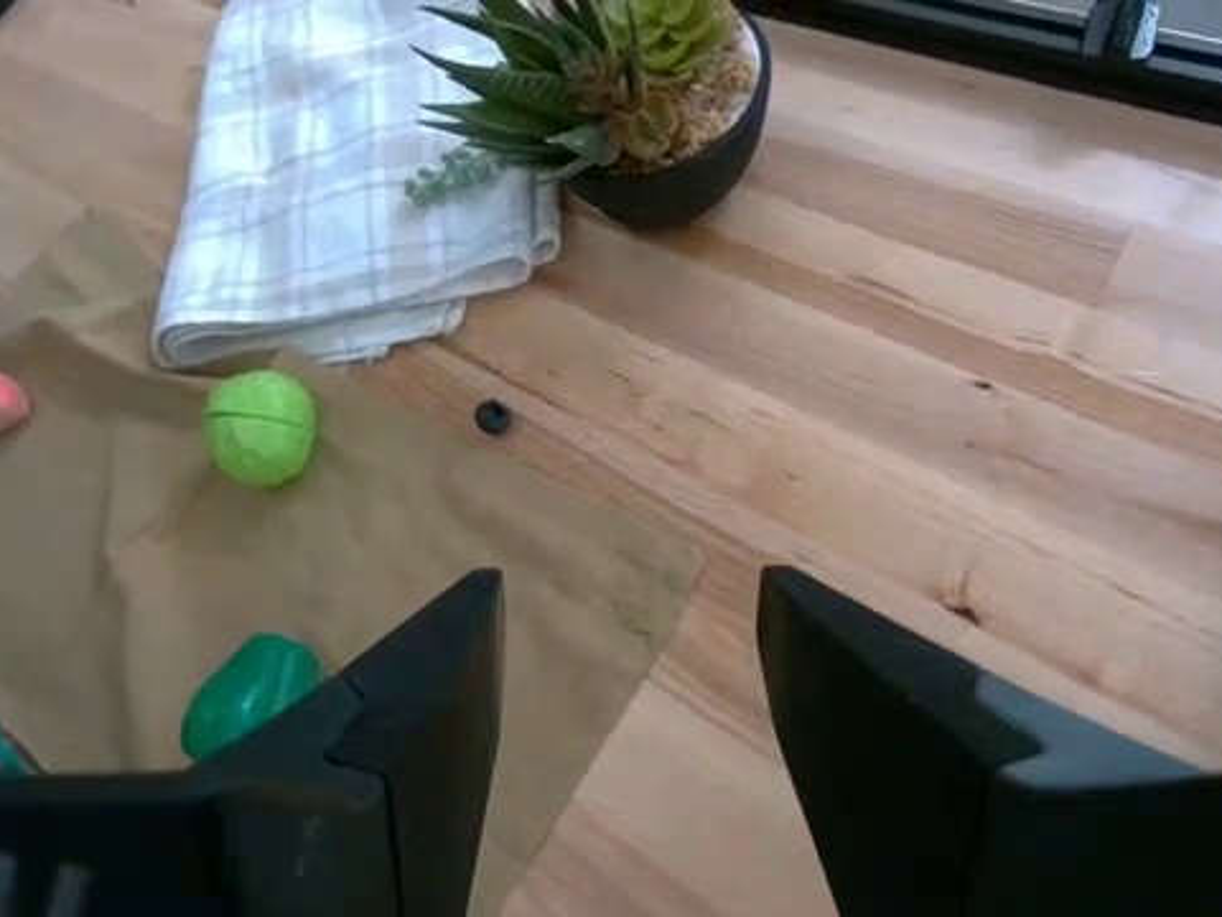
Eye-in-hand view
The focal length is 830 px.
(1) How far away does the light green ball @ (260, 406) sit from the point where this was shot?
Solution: About 36 cm.
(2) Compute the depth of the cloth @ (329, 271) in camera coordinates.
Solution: Depth: 40 cm.
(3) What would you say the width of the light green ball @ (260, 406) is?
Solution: Looks like 5 cm.
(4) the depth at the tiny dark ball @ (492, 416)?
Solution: Roughly 37 cm from the viewpoint.
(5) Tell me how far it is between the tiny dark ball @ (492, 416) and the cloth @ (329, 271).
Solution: Somewhere around 11 cm.
